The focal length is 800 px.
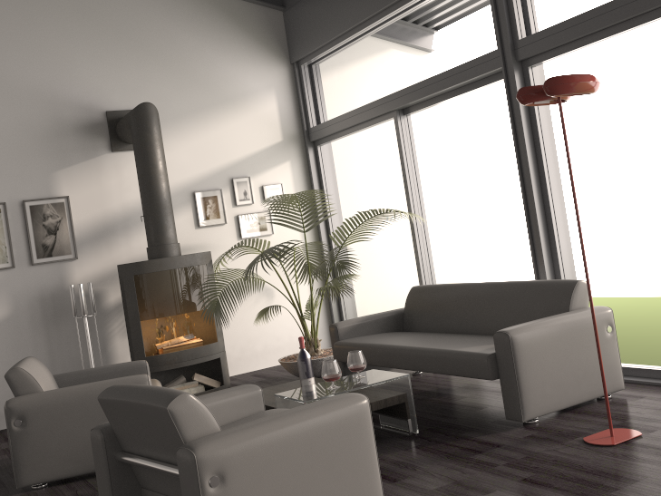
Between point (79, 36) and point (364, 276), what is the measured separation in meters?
3.76

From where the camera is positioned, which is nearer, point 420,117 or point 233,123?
point 233,123

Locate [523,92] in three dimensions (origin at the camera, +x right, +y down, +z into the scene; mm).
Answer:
(957, -768, 3951)

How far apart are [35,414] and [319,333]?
4041 mm

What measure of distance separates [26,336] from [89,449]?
8.59 feet

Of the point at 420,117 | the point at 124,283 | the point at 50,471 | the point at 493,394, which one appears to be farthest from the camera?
the point at 420,117

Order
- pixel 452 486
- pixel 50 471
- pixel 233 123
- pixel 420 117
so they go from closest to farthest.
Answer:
pixel 452 486 → pixel 50 471 → pixel 233 123 → pixel 420 117

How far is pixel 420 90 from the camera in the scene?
6.61 m

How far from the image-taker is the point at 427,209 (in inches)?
361

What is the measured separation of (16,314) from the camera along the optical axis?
701cm

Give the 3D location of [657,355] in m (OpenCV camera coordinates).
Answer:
(2.35, 0.77, 5.78)

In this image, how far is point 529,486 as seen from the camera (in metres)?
3.49

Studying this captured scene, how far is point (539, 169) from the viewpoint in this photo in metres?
5.62

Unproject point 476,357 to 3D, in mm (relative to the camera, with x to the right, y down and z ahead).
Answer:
(831, 623, 4587)

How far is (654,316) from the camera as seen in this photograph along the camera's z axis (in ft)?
24.8

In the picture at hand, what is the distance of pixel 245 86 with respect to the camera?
818 centimetres

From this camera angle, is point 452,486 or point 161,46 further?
point 161,46

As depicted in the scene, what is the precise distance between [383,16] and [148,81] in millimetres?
2385

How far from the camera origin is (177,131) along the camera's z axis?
7.80 meters

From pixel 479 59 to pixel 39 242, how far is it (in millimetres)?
4095

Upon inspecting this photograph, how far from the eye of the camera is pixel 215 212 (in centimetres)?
793

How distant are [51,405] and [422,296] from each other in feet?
9.27

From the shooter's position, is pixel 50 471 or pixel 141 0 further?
pixel 141 0
